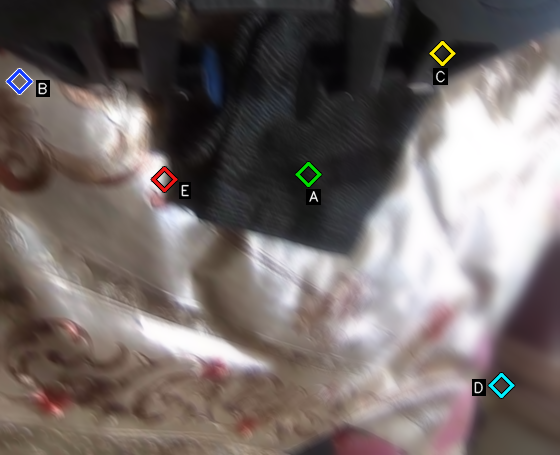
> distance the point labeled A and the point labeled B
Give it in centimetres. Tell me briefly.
Around 13 centimeters, point to point.
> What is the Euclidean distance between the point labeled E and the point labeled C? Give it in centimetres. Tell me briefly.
Somewhere around 11 centimeters.
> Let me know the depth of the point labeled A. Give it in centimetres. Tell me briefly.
Somewhere near 17 centimeters.
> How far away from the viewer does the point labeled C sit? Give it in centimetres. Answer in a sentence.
The point labeled C sits about 7 centimeters away.
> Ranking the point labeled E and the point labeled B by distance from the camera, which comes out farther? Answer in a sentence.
The point labeled E is further away.
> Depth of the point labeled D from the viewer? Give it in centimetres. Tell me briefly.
Roughly 167 centimeters from the viewpoint.
